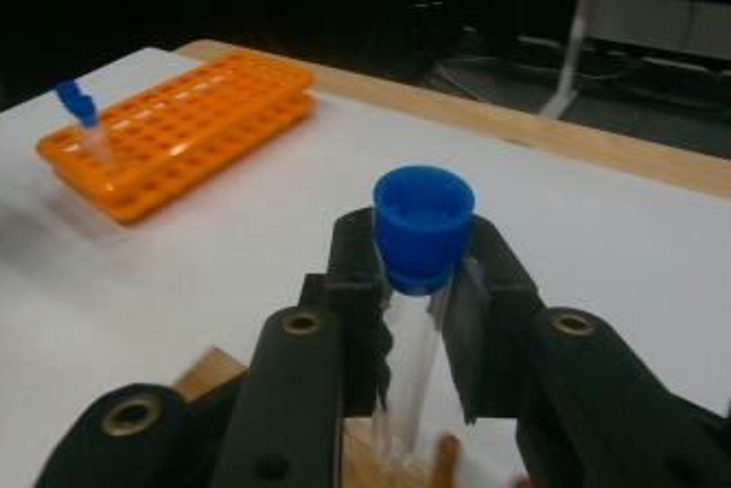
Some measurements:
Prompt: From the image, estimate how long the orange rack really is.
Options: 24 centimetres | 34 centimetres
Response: 24 centimetres

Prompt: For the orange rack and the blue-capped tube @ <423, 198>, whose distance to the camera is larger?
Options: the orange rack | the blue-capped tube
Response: the orange rack

